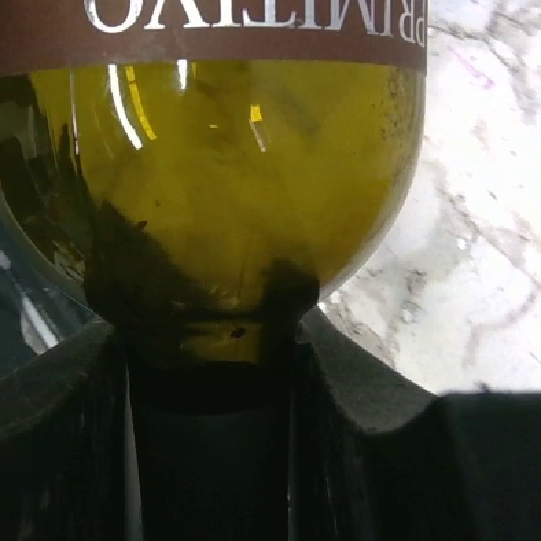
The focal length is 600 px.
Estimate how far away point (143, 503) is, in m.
0.11
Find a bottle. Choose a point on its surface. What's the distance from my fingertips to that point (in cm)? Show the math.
Where the fingertips would meet: at (219, 291), depth: about 14.9 cm
Bottle: at (195, 13), depth: about 7.8 cm
Ahead = object depth - fingertip depth = 7.8 - 14.9 = -7.1 cm
Right of the fingertips: about -0.1 cm
Down from the fingertips: about -4.5 cm
Straight-line distance = sqrt(ahead^2 + right^2 + down^2) = sqrt((-7.1)^2 + (-0.1)^2 + (-4.5)^2) = 8.4 cm
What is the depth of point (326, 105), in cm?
8.6
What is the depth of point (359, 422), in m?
0.06
